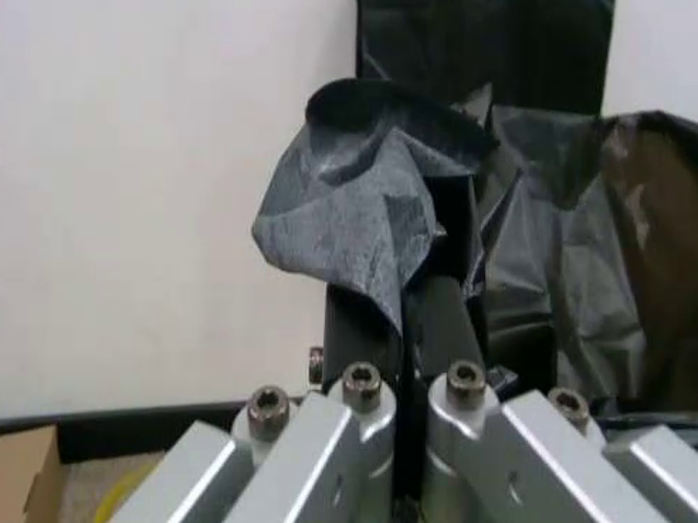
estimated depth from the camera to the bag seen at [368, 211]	118 mm
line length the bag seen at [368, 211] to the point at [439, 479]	51 mm
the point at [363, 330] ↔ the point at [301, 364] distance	553 mm
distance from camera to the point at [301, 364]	647 mm
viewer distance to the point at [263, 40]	544 mm
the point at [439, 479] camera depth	92 mm
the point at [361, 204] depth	120 mm
